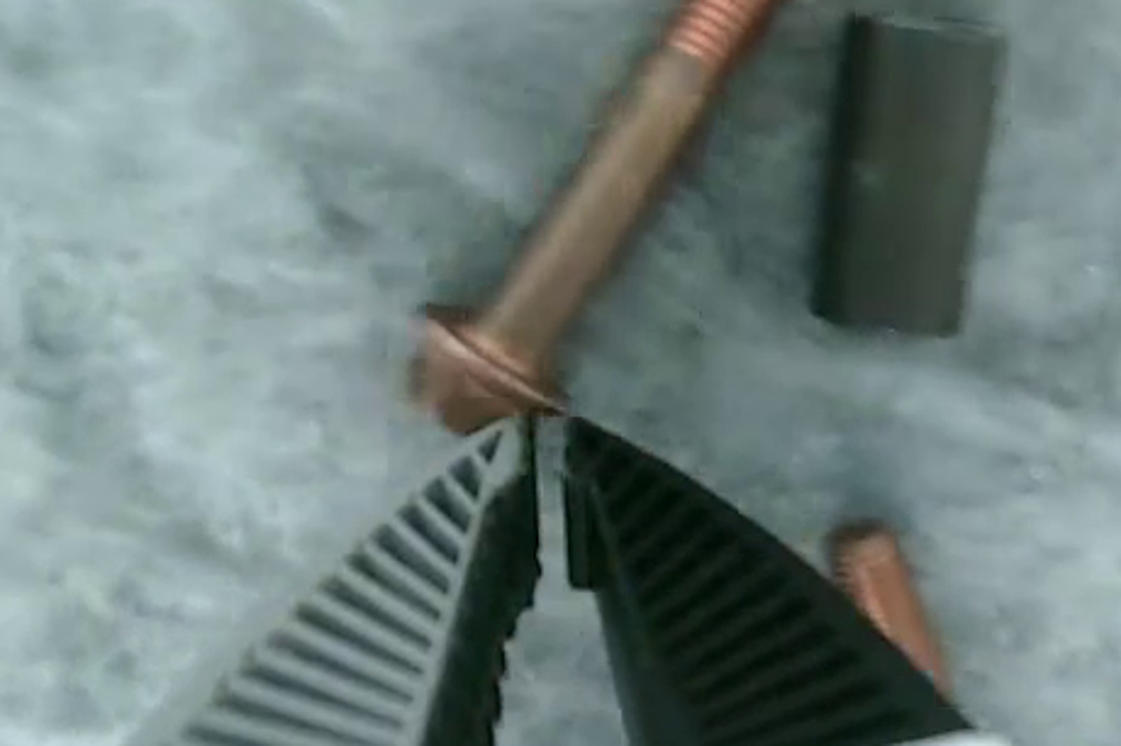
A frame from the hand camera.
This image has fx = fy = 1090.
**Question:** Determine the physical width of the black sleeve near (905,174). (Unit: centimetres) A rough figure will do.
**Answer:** 2 cm

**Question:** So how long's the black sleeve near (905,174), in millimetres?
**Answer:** 37 mm

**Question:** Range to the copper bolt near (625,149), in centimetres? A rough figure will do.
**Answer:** 13 cm

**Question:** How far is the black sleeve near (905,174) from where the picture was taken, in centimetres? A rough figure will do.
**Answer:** 13 cm

